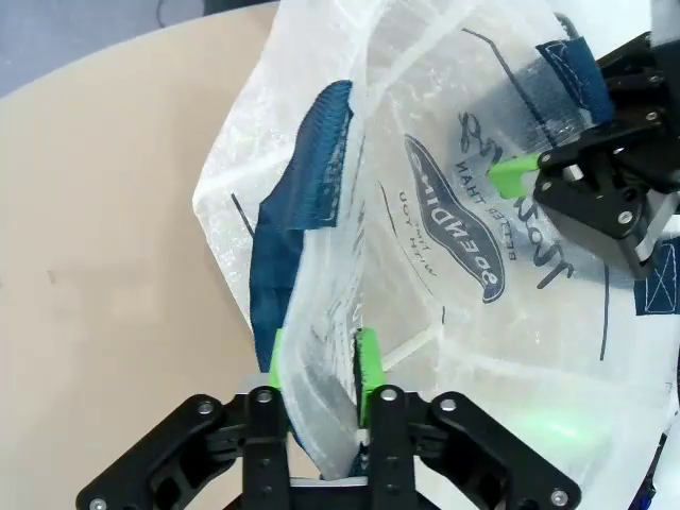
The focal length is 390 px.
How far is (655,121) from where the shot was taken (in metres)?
0.099

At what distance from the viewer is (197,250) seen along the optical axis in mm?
322

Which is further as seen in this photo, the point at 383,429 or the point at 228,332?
the point at 228,332

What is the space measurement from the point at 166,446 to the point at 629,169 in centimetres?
17.0

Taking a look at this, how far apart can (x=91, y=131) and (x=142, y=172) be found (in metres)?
0.068

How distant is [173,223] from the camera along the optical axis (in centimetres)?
31.5

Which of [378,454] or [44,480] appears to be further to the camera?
[44,480]

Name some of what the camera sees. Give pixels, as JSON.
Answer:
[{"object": "shopping bag", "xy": [469, 160]}]

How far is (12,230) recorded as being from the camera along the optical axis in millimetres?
254

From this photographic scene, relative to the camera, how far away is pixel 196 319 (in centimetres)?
31.7

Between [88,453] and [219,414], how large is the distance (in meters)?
0.293

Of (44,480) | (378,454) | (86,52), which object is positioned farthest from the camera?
(86,52)

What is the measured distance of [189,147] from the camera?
1.059ft

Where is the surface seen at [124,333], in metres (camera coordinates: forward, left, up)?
(0.292, 0.184, -0.062)

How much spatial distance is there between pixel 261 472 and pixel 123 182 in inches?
12.02

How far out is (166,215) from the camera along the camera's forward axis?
313 mm

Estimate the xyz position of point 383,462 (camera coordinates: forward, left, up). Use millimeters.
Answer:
(79, -10, -46)

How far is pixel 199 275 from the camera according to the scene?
321mm
